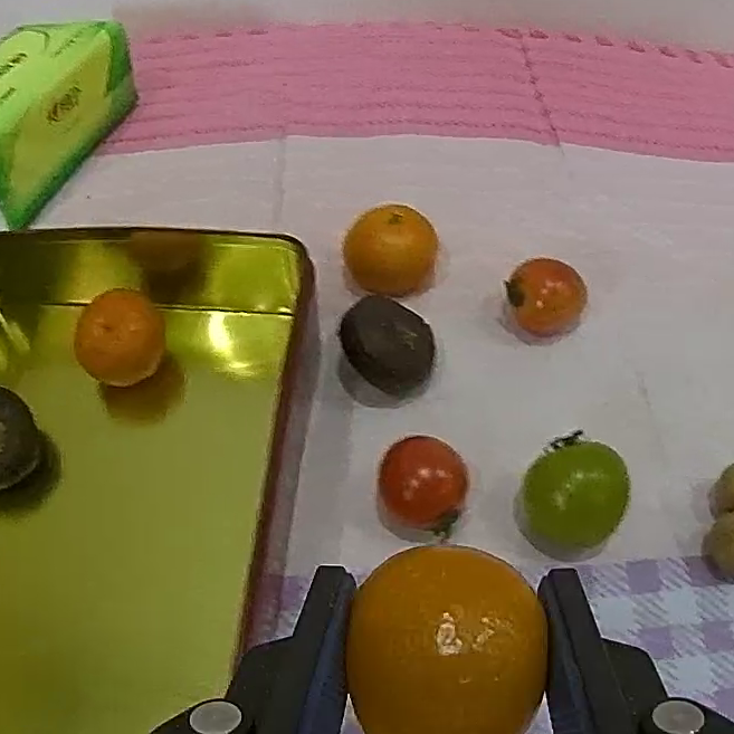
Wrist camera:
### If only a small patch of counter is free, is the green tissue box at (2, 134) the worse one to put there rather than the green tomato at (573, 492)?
yes

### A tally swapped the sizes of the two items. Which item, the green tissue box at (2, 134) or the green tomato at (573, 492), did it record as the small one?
the green tissue box

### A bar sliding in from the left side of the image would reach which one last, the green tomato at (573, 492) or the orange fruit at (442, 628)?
the green tomato

